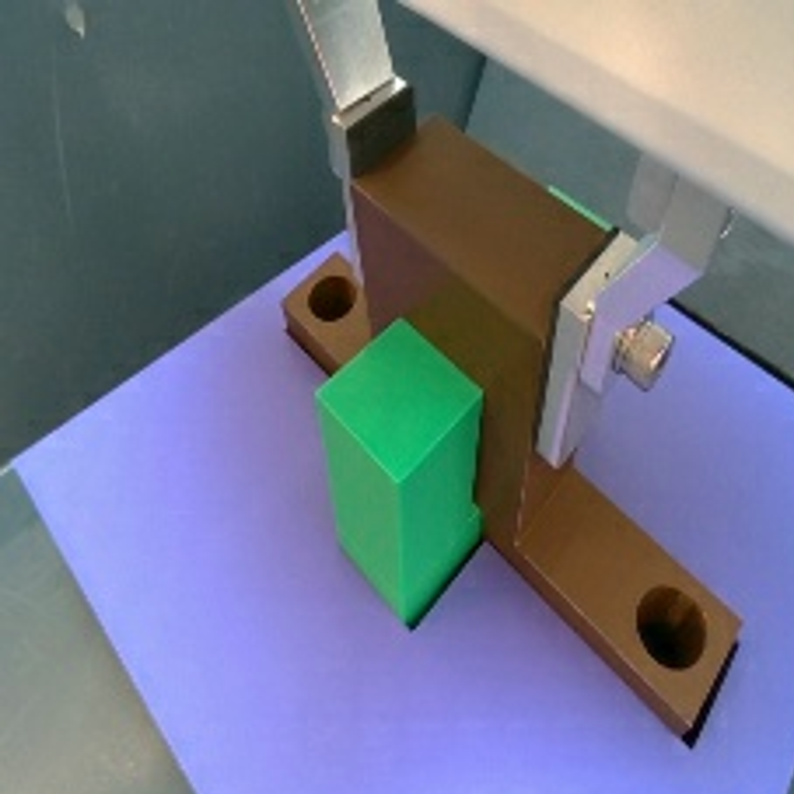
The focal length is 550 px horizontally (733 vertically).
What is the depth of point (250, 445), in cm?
19.4
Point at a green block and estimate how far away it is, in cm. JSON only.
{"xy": [407, 456], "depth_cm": 12.9}
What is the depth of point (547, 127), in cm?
36.5
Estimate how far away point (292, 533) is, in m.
0.177
